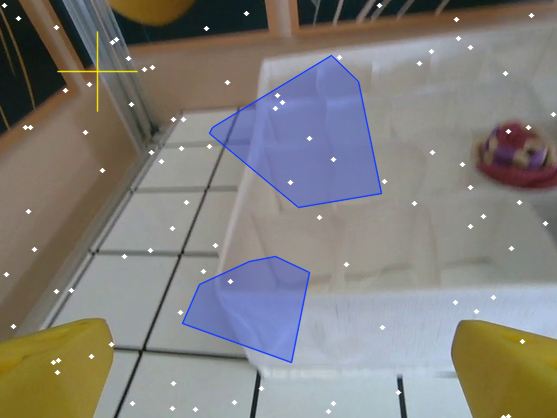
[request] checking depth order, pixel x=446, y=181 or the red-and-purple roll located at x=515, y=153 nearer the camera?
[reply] the red-and-purple roll located at x=515, y=153
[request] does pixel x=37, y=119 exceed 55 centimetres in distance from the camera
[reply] no
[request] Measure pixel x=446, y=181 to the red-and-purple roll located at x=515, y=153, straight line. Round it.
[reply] 6 centimetres
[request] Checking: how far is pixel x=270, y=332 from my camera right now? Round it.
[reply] 20 centimetres
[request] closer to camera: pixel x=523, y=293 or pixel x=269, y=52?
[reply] pixel x=523, y=293
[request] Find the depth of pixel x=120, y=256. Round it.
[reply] 36 centimetres
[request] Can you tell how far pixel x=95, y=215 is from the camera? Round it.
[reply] 46 centimetres
